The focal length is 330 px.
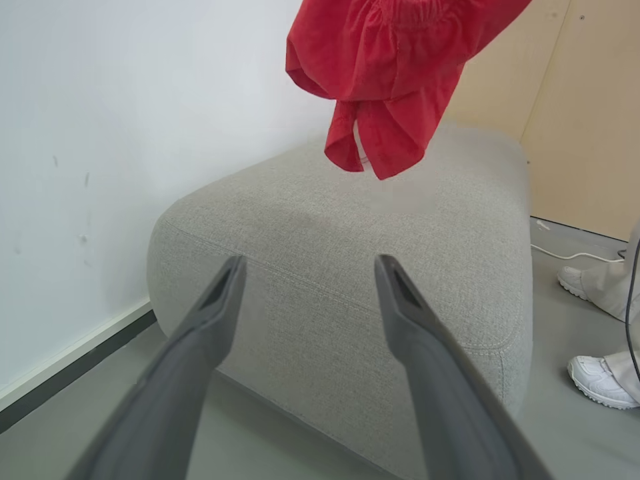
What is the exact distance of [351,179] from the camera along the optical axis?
0.565 m

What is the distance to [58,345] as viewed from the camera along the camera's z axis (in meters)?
0.503

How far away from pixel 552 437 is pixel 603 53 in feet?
3.997

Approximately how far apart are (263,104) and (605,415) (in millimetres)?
974

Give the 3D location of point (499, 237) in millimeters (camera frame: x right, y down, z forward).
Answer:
(260, -3, 469)

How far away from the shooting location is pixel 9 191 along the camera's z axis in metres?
0.394

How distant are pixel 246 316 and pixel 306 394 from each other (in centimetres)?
12.9

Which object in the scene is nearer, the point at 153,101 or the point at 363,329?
the point at 363,329

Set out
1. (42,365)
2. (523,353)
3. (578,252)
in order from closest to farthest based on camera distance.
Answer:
1. (523,353)
2. (42,365)
3. (578,252)

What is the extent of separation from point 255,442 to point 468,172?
2.081ft

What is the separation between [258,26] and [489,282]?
687 mm

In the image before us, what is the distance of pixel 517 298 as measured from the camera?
0.388 metres

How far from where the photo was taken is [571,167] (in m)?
1.225

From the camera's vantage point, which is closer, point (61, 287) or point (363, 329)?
point (363, 329)

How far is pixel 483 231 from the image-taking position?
471 mm

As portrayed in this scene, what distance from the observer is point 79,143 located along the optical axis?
1.495ft

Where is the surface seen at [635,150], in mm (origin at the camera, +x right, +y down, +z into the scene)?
(1098, -313, 1108)

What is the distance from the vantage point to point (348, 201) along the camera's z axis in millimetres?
497

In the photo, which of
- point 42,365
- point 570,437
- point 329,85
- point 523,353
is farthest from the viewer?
point 570,437

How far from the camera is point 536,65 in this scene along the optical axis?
1.169 meters

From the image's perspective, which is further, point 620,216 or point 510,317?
point 620,216

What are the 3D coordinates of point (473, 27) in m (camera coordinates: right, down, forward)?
(0.099, -0.137, 0.210)

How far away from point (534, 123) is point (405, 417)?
1.311 metres
